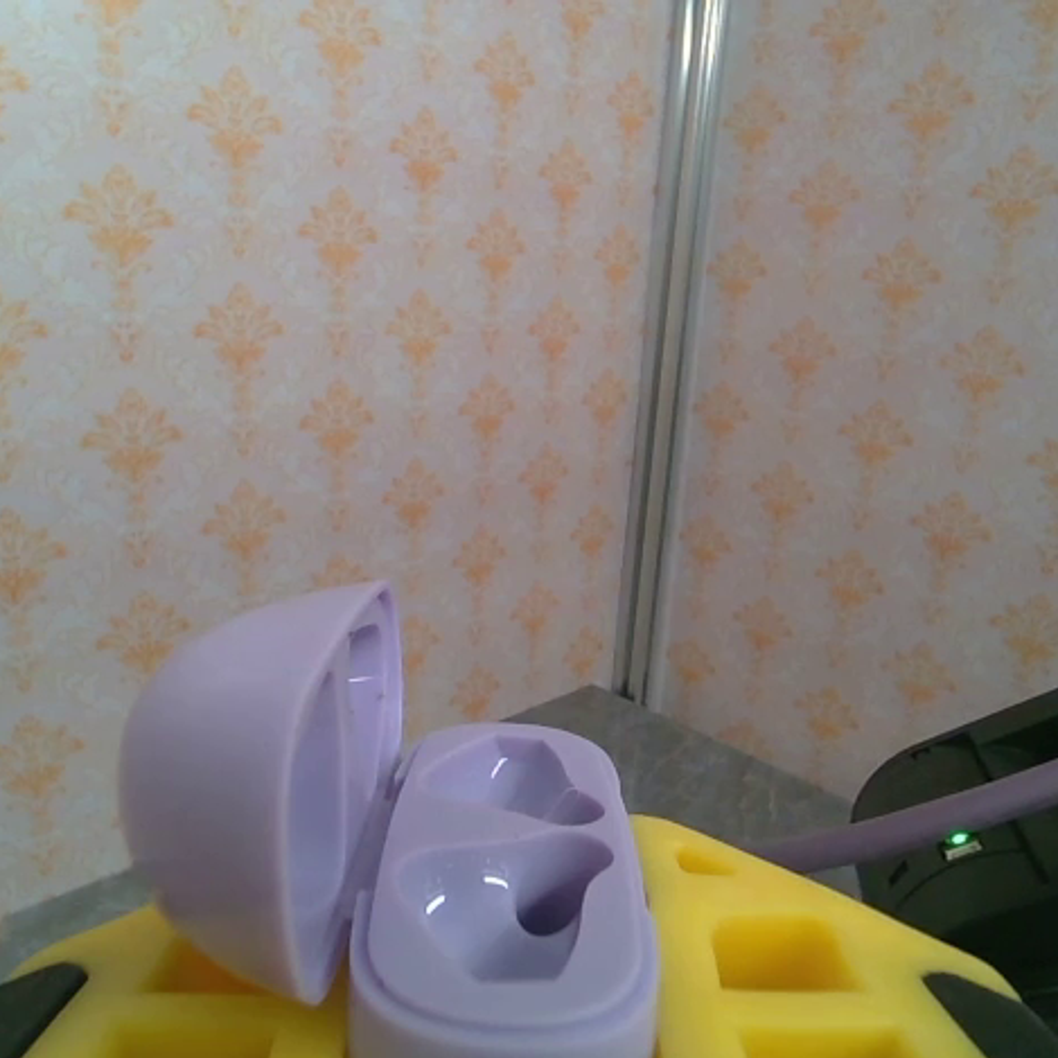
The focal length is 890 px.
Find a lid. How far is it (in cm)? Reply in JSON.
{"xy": [265, 732], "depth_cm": 5.5}
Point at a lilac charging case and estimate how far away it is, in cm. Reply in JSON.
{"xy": [470, 867], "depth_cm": 6.6}
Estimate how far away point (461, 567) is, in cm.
73.5
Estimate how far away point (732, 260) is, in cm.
77.5
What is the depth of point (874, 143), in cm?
67.3
